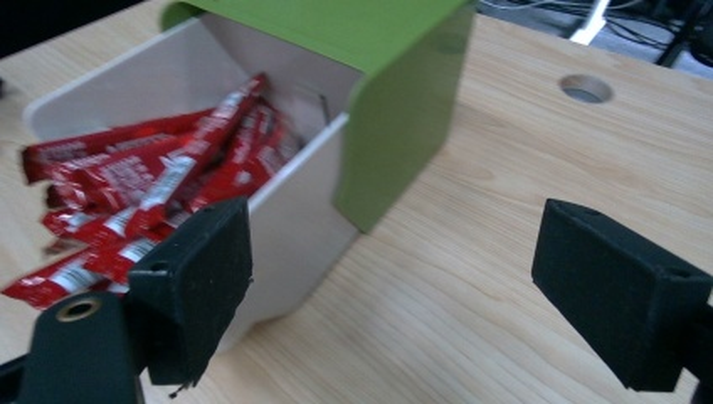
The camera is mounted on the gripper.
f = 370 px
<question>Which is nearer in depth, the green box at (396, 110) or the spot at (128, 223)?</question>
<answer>The spot at (128, 223)</answer>
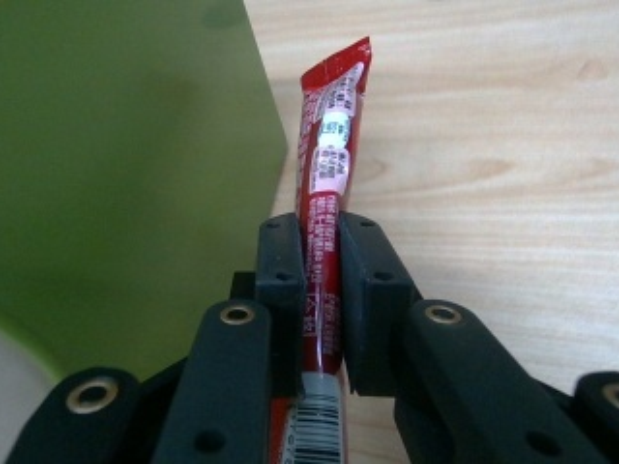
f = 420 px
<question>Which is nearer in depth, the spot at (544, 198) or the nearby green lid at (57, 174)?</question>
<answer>The nearby green lid at (57, 174)</answer>
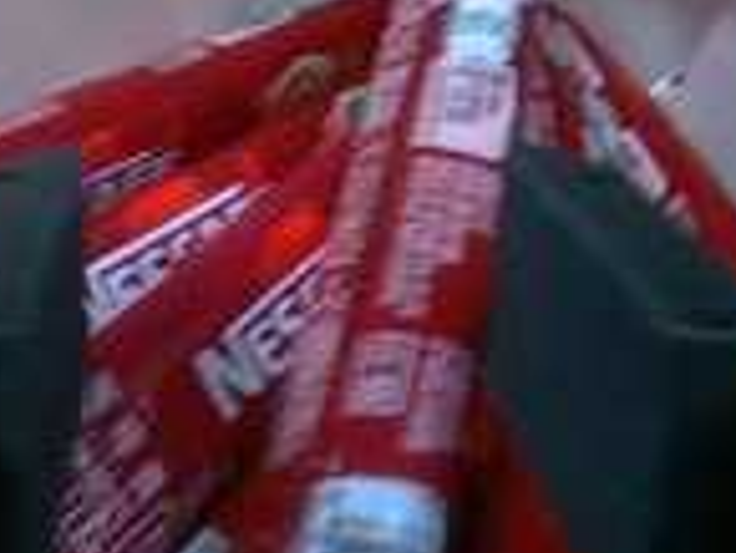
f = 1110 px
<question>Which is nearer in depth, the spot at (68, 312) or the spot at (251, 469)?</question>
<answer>The spot at (68, 312)</answer>
